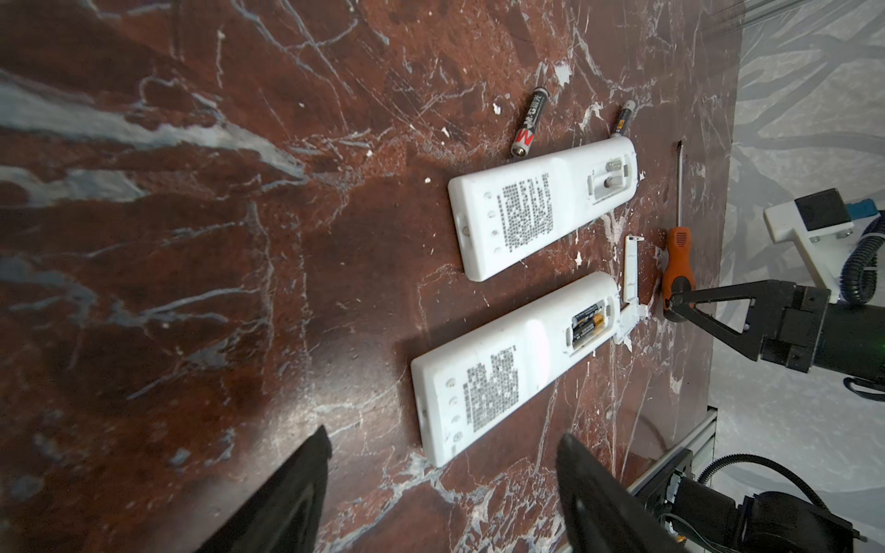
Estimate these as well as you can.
Moving your eyes downward from the top of the picture, which do you hit first: the screwdriver at (677, 275) or the battery at (521, 146)?
the battery
From this camera angle, which side of the screwdriver at (677, 275) should you search to find the battery at (521, 146): right or left?
left
If paper is unrolled rightward across the image from beyond both, which of the battery at (521, 146) or the screwdriver at (677, 275) vanishes under it second?
the screwdriver
If the photo is rotated 90 degrees clockwise, which ends up farther left: the battery at (521, 146) or the screwdriver at (677, 275)?
the screwdriver
